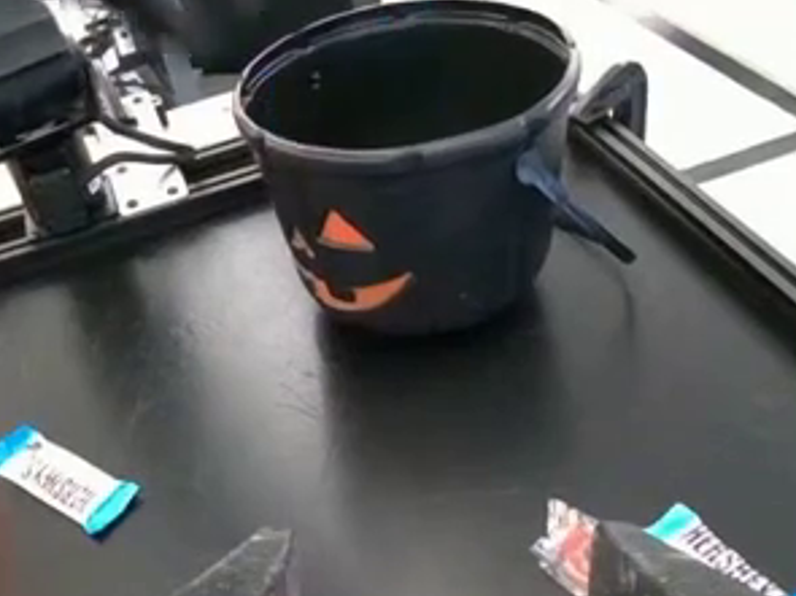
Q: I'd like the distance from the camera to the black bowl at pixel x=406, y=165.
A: 39.5 cm
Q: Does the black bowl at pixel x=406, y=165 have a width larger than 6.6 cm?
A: yes
